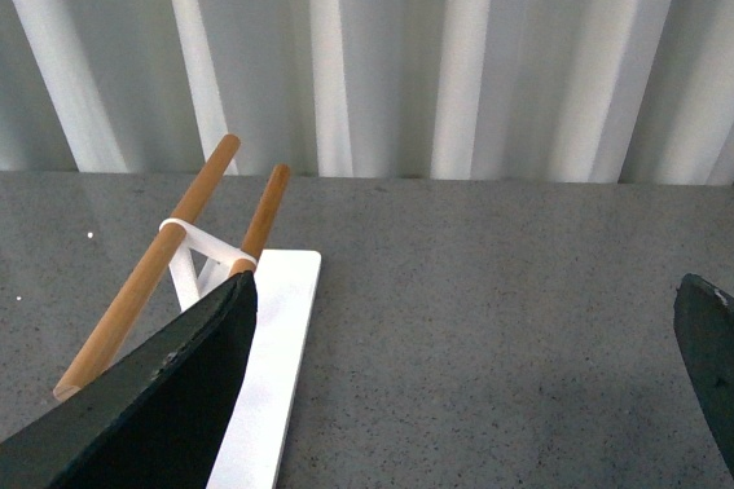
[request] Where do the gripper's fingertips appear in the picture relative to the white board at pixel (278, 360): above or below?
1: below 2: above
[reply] 2
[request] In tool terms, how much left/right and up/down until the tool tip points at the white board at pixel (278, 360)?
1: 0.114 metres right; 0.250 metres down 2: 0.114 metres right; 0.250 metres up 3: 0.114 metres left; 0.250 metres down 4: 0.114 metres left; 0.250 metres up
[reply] 3
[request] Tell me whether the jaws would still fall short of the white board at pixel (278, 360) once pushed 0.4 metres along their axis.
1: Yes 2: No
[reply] 2
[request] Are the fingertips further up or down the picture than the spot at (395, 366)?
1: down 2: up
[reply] 2
